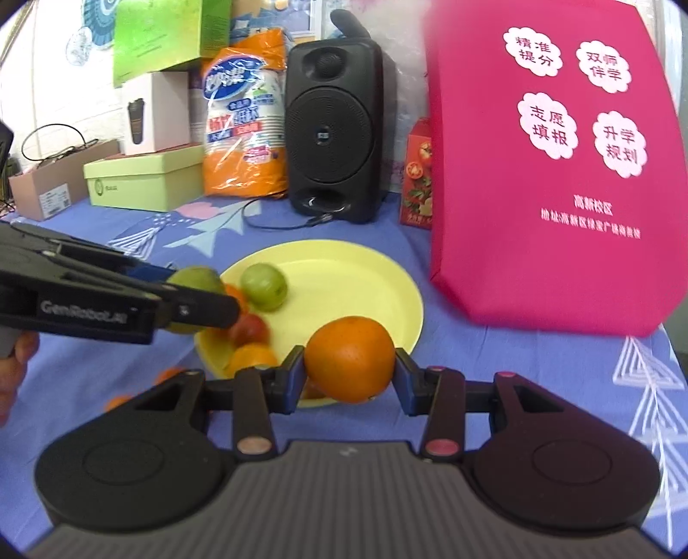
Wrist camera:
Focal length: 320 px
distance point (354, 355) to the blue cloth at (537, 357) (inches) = 7.4
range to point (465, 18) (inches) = 9.6
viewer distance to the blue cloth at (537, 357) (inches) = 8.8
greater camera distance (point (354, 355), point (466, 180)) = point (466, 180)
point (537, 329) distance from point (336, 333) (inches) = 8.2
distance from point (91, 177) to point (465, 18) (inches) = 26.9
